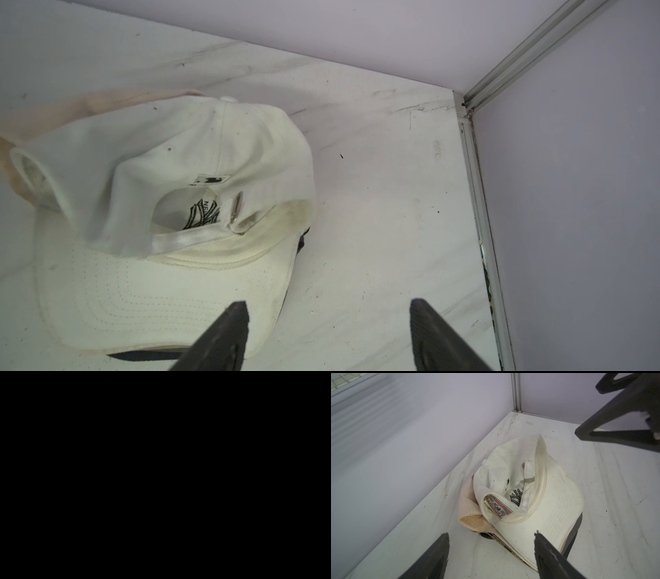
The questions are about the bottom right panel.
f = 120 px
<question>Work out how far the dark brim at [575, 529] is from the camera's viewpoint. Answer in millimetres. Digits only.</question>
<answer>247</answer>
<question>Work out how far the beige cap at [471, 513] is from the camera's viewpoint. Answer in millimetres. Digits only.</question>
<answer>173</answer>
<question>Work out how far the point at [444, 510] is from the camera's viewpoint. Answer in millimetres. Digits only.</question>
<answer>370</answer>
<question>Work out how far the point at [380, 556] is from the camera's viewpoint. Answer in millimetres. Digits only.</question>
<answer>338</answer>
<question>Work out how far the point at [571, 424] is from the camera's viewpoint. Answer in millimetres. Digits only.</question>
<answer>449</answer>
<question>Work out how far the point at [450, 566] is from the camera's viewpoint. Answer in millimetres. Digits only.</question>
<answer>281</answer>
